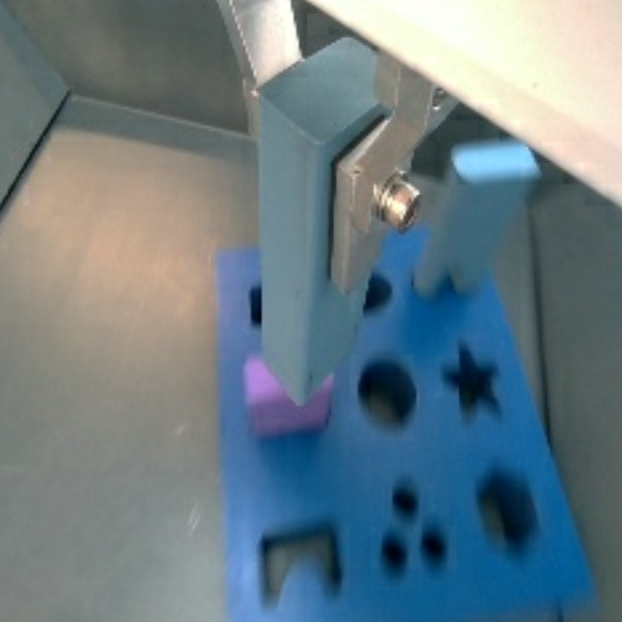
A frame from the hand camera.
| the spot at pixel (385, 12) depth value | 8.0cm |
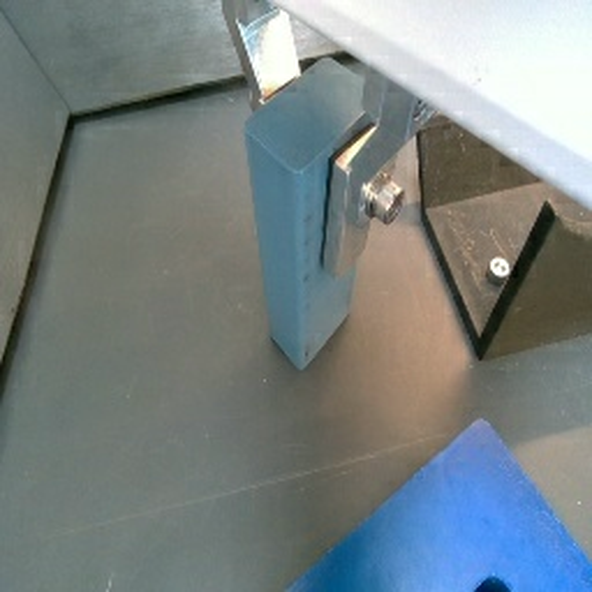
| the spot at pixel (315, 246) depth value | 14.2cm |
